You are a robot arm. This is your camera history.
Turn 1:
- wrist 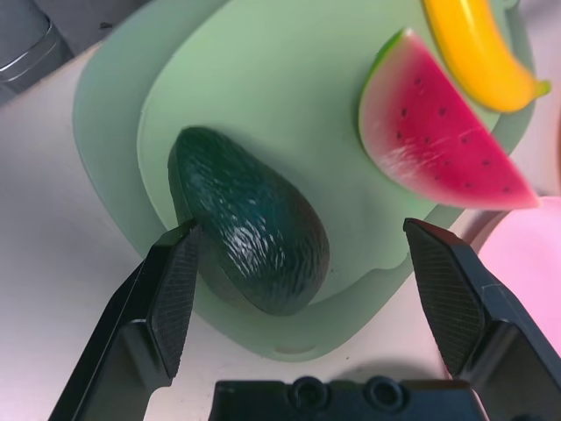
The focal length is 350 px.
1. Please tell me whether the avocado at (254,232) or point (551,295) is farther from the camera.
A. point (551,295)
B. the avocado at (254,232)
A
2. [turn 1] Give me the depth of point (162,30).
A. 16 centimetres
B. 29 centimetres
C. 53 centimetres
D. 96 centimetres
A
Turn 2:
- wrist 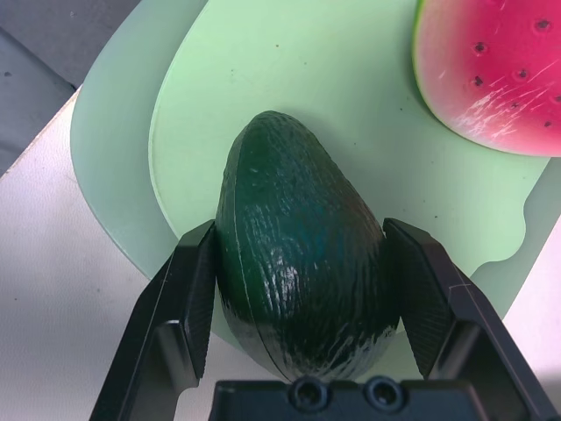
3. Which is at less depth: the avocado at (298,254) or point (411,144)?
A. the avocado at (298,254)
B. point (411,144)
A
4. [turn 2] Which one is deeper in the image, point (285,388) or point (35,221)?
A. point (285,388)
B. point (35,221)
B
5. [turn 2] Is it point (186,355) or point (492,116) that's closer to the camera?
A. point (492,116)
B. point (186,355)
B
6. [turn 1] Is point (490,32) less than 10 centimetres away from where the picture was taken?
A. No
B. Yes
A
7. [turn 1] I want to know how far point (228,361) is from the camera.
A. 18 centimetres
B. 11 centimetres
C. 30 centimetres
A
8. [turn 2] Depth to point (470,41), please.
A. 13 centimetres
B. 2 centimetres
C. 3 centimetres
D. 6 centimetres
A
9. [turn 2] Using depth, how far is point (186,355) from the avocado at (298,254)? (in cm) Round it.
4 centimetres
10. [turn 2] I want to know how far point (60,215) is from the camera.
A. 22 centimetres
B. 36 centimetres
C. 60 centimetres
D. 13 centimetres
D
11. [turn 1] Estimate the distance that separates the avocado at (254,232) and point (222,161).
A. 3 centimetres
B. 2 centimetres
A
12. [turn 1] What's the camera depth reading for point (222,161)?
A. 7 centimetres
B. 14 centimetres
B
